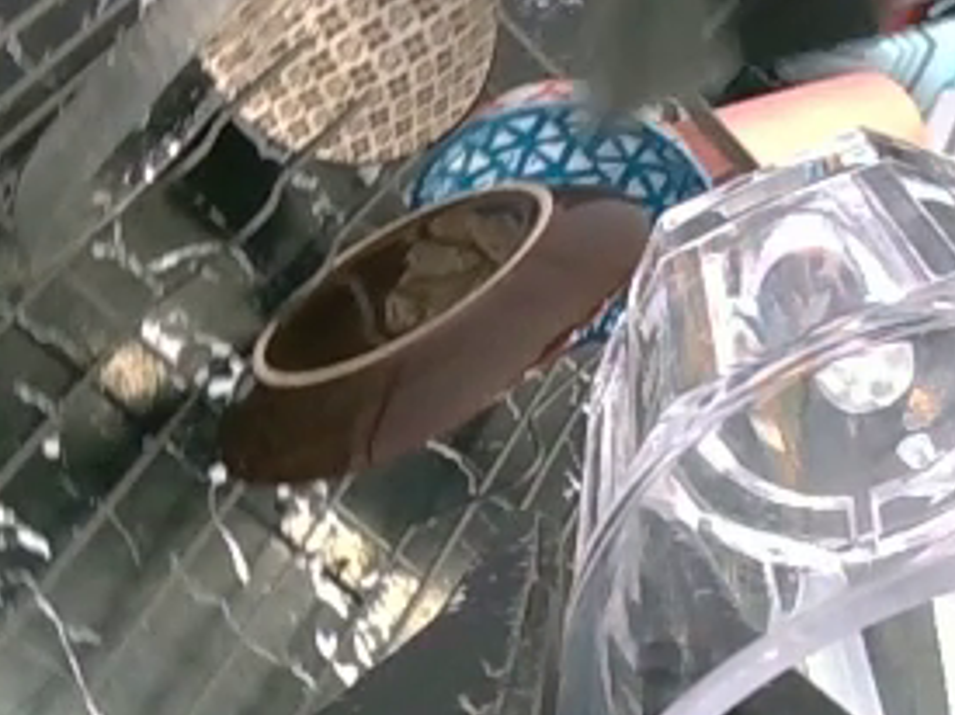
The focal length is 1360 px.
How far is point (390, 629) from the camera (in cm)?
50.3
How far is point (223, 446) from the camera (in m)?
0.42
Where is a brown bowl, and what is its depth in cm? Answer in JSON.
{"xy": [439, 310], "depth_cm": 42.0}
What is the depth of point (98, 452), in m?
0.45
